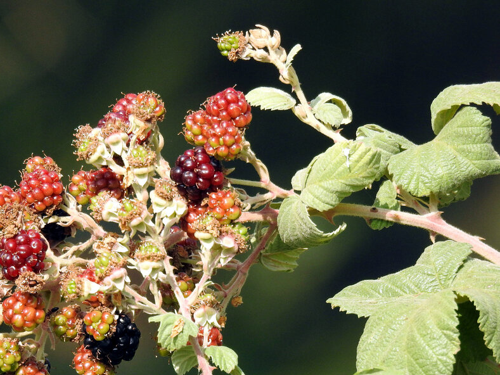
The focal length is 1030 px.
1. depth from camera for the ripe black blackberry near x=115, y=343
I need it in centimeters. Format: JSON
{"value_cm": 30.2}
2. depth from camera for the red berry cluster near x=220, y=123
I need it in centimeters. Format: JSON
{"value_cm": 30.1}
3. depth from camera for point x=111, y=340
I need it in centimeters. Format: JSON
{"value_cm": 30.1}
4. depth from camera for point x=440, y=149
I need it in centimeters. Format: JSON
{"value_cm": 31.3}
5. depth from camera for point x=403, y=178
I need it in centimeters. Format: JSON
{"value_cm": 30.9}
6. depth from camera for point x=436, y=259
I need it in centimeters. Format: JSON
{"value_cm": 30.3}
